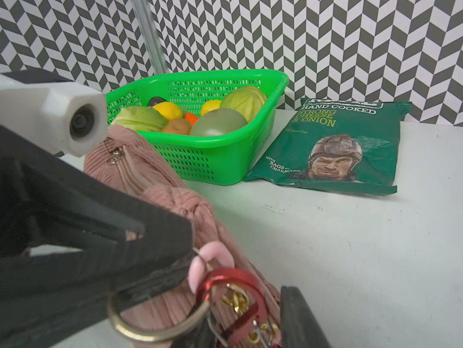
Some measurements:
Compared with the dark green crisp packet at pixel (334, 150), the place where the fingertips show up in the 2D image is lower.
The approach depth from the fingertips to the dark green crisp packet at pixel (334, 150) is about 23.7 cm.
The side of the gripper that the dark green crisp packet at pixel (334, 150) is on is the right.
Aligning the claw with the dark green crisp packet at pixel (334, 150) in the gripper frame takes 14.0 cm to the right and 4.2 cm down.
